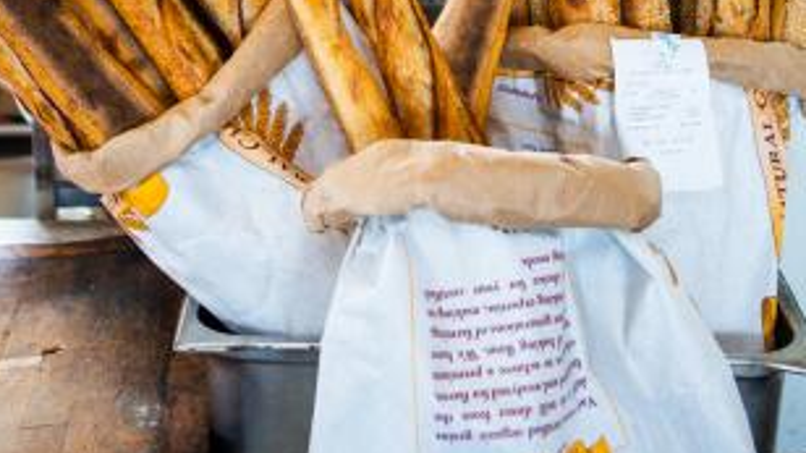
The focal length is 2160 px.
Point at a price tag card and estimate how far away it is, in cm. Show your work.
Location: (668, 111)
Edges: (645, 40), (694, 189)
Apparent span = √((694 − 645)² + (189 − 40)²) = 157 px
Physical span ≈ 14.8 cm
Distance from the camera = focal length × physical span / apparent span = 2160 × 14.8 / 157 = 203.6 cm
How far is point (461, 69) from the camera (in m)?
2.045
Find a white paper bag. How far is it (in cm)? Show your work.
Location: (689, 221)
Edges: (503, 74), (778, 263)
Apparent span = √((778 − 503)² + (263 − 74)²) = 334 px
Physical span ≈ 31.5 cm
Distance from the camera = focal length × physical span / apparent span = 2160 × 31.5 / 334 = 203.7 cm
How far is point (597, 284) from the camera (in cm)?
189.7
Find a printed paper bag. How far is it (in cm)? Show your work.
Location: (234, 187)
Edges: (236, 328), (270, 1)
Apparent span = √((270 − 236)² + (328 − 1)²) = 329 px
Physical span ≈ 30.3 cm
Distance from the camera = focal length × physical span / apparent span = 2160 × 30.3 / 329 = 198.9 cm
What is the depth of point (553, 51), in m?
2.067
